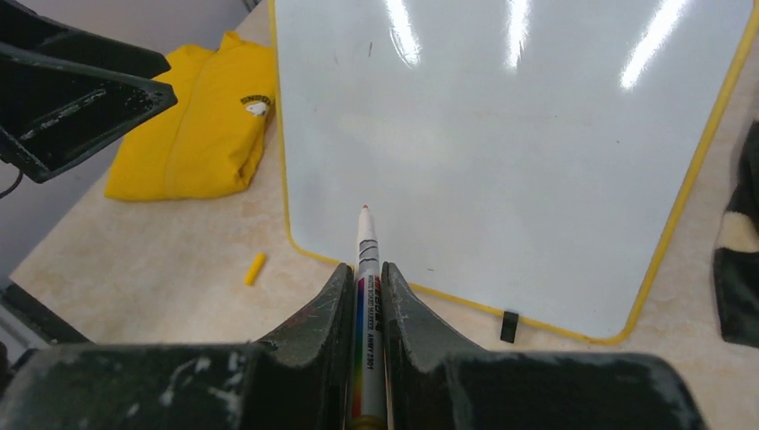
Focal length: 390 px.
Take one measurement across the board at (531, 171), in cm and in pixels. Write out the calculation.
Physical span: about 34.8 cm
Edges: (283, 171), (696, 171)
Span in the image = 696 - 283 = 413 px
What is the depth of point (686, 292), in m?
0.359
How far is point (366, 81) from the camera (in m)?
0.332
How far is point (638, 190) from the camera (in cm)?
27.4
